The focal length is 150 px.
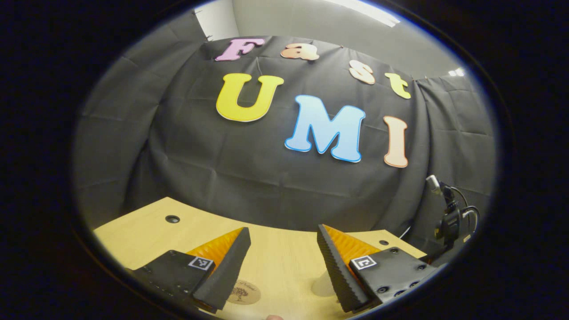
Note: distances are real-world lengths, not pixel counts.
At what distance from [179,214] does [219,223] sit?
0.599 feet

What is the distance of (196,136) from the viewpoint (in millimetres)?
672

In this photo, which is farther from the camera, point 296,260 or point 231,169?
point 231,169

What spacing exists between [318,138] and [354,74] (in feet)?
2.150

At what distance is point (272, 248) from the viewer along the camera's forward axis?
1.336 ft

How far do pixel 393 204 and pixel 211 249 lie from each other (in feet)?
3.575

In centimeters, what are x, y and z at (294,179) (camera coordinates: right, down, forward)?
(4.5, 8.9, 72.2)

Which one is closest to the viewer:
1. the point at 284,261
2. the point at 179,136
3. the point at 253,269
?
the point at 253,269

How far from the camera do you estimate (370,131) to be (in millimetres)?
741

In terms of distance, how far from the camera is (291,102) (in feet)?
2.416

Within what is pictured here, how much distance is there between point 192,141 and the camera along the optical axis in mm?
668

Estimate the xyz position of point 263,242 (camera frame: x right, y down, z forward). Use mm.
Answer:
(-79, 319, 438)

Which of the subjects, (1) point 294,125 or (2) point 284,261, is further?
(1) point 294,125

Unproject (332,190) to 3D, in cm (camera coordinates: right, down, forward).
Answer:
(25.3, 16.6, 73.1)

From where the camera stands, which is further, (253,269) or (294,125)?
(294,125)

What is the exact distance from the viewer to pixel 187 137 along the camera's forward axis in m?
0.664

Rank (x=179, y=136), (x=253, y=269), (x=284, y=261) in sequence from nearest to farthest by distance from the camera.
(x=253, y=269)
(x=284, y=261)
(x=179, y=136)

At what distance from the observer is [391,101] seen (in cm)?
74.6

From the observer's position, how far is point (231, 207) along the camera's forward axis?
68.1 cm

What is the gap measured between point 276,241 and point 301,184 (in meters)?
0.353

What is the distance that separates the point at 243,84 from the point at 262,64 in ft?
0.742

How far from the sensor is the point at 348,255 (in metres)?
0.077

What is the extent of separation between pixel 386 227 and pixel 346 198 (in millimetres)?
495
